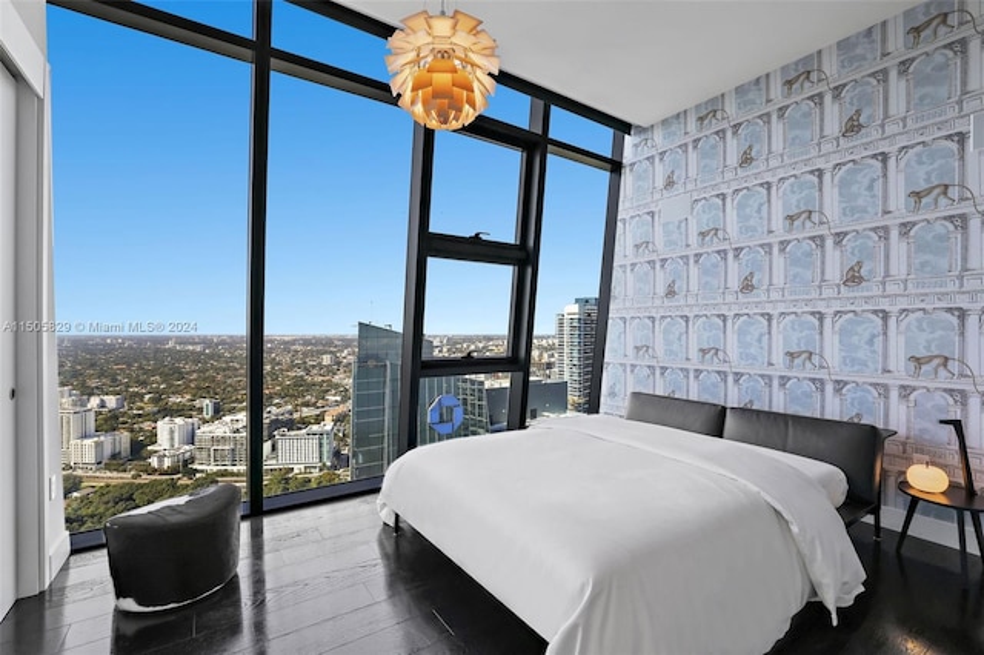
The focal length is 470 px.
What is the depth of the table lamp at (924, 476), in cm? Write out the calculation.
Opposite edges: (906, 469), (947, 488)
Physical span ~ 23.4 cm
Apparent span = sqrt((947 - 906)**2 + (488 - 469)**2) = 45 px
Depth = focal length * physical span / apparent span = 470 * 23.4 / 45 = 244.4 cm
